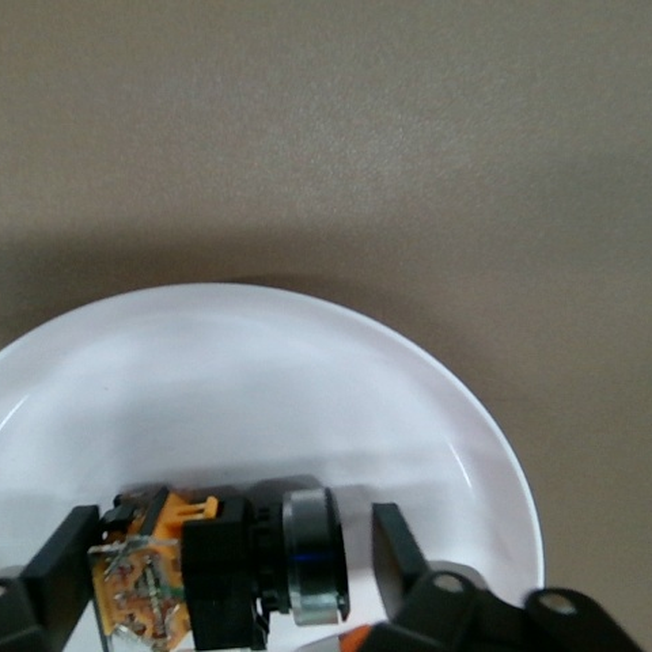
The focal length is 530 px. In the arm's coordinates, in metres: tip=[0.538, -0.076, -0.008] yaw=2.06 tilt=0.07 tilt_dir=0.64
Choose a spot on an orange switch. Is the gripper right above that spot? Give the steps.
Orange switch: at (220, 572)
Going straight down, the gripper lands at: (235, 519)
Offset right in the picture ≈ -0.002 m
Offset up in the picture ≈ 0.002 m
Picture right, in the arm's axes = (cos(yaw), sin(yaw)) = (cos(2.06), sin(2.06)) = (-0.470, 0.883)
Picture up, in the arm's axes = (-sin(yaw), cos(yaw)) = (-0.883, -0.470)
Move = offset right · picture right + offset up · picture up = -0.002 · (-0.470, 0.883) + 0.002 · (-0.883, -0.470) = (-0.001, -0.003) m
Target = tip + move = (0.538, -0.076) + (-0.001, -0.003) = (0.537, -0.079) m
Distance to move = √((-0.001)² + (-0.003)²) = 0.003 m
Lined up (within 0.02 m)? 0.003 < 0.02, so yes
